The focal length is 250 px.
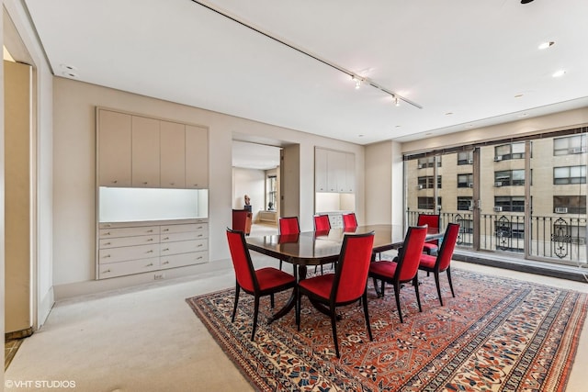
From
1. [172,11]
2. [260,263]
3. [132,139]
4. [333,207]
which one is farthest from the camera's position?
[333,207]

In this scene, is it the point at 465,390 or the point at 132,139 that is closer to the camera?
the point at 465,390

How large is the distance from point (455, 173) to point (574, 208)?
2050mm

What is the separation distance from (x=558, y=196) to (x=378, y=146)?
362cm

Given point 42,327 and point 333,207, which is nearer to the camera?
point 42,327

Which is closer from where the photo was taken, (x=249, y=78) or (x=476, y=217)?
(x=249, y=78)

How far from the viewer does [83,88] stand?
3.22m

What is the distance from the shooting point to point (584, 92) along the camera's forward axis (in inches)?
136

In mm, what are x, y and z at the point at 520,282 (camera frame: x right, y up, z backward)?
(3385, -1291, -3707)

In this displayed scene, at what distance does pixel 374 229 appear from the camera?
385cm

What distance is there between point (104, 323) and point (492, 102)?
5.85 m

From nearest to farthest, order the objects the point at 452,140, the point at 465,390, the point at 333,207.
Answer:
the point at 465,390, the point at 452,140, the point at 333,207

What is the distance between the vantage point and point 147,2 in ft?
6.16

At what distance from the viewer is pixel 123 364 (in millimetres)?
1877

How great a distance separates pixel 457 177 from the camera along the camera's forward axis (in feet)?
19.3

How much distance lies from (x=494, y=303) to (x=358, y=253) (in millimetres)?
2235

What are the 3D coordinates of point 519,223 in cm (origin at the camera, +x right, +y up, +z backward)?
(483, -59, -531)

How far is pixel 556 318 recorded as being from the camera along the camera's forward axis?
2.59 metres

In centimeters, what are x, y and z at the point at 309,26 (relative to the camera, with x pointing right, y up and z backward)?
(13, 146, -213)

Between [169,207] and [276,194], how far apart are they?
26.8 ft

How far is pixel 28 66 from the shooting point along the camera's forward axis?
230cm

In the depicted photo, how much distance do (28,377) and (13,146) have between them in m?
1.92

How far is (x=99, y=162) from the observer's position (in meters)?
3.31
